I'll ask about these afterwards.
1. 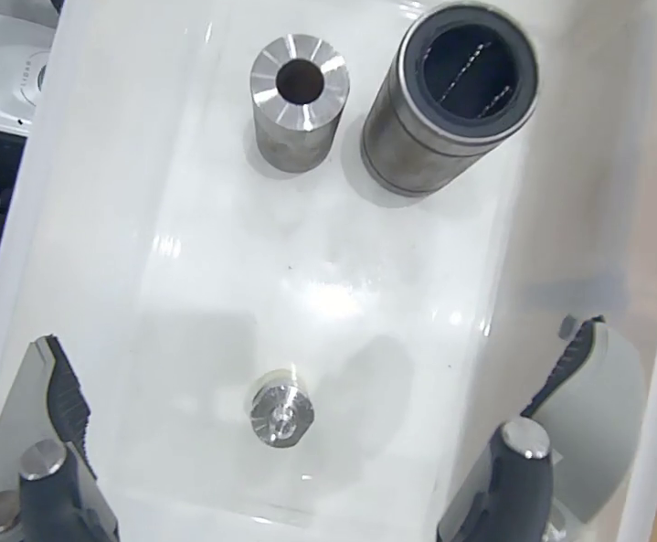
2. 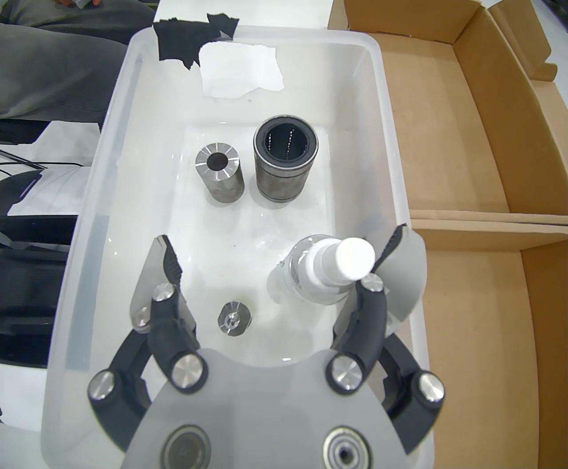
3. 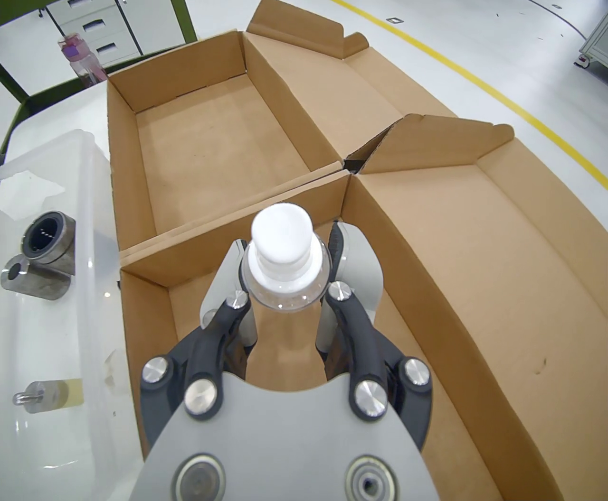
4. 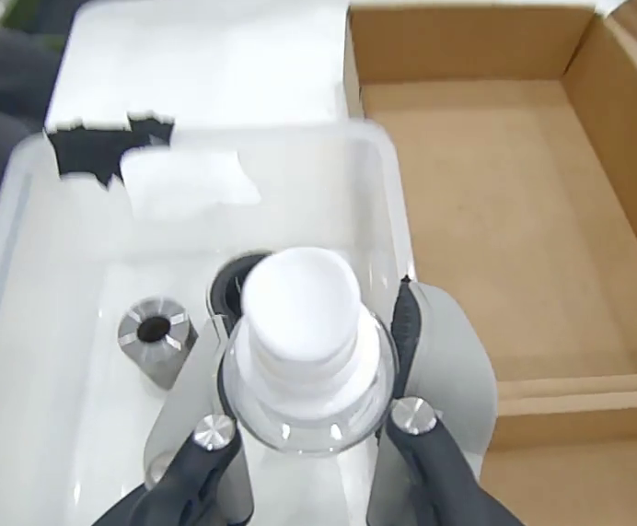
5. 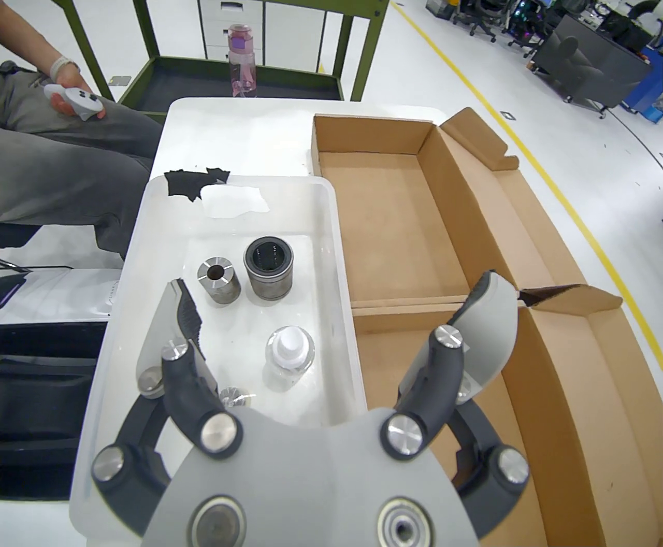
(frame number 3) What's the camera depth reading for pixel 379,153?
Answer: Its depth is about 19.3 cm.
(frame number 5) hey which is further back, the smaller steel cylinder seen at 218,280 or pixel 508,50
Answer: The more distant is pixel 508,50.
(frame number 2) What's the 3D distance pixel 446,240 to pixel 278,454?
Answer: It's about 20.5 cm.
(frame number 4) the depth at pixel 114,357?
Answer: 27.7 cm or so.
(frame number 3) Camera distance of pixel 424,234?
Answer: That's 18.0 cm.
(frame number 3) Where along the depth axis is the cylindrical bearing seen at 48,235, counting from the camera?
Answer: I'd estimate 21.7 cm.
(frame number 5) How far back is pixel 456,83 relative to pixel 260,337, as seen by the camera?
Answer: Roughly 180.1 cm.
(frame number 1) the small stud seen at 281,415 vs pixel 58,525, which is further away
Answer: I'd go with the small stud seen at 281,415.
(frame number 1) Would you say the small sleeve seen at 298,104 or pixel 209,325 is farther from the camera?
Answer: pixel 209,325
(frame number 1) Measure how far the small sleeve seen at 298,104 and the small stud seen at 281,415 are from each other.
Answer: Roughly 12.4 cm.
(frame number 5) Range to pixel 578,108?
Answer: I'd estimate 242.9 cm.
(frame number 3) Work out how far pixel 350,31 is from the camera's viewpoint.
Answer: The depth is 167.4 cm.
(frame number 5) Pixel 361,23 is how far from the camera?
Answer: I'd estimate 251.2 cm.
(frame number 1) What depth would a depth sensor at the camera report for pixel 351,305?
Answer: I'd estimate 21.7 cm.
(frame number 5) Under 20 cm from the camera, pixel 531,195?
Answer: No.
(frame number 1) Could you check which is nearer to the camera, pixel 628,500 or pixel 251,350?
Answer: Pixel 628,500 is closer to the camera.
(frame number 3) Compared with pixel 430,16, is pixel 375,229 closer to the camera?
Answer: Yes.
